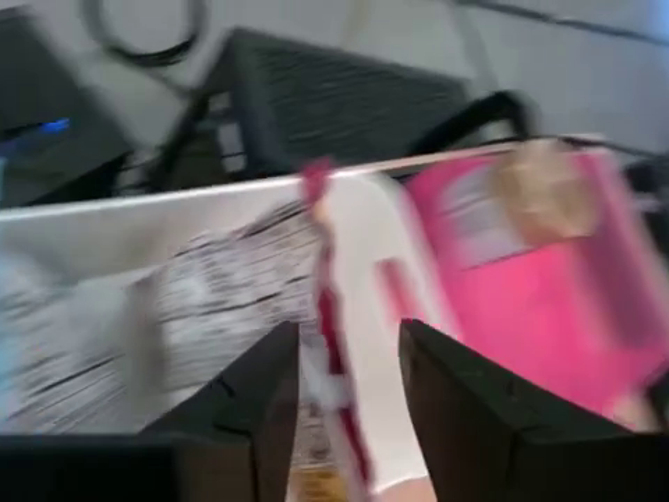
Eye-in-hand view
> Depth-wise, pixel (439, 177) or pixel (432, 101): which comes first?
Pixel (439, 177)
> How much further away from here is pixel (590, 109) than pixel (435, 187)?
106.7 inches
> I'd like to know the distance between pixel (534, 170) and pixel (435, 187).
2.1 inches
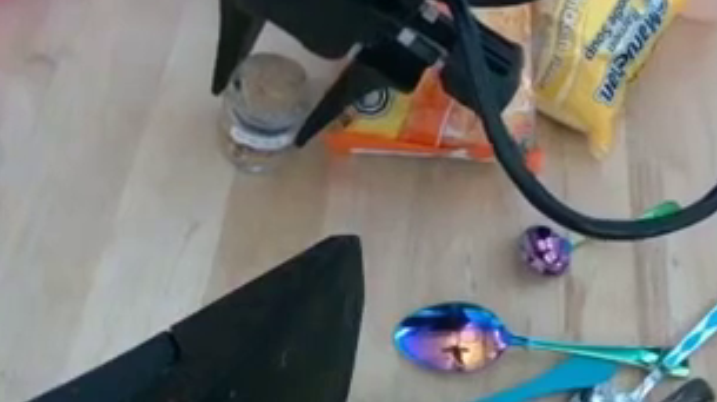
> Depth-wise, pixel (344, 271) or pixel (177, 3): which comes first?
Pixel (344, 271)
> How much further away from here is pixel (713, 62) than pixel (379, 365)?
6.1 inches
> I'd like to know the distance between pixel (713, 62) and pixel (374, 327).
13.4 inches
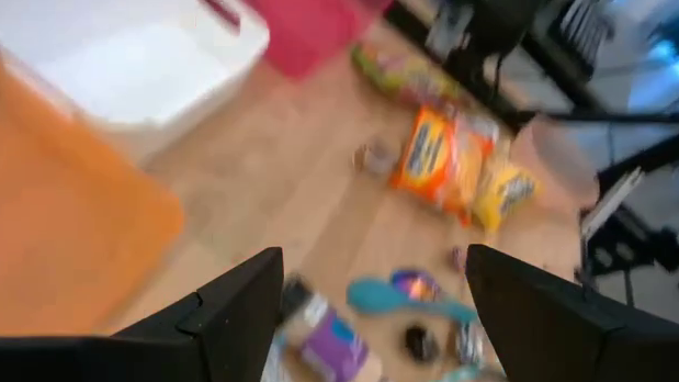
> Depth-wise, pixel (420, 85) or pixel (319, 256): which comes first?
Pixel (319, 256)
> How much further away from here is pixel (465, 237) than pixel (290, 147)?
3.1 inches
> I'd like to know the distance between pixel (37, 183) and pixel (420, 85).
18.2 inches
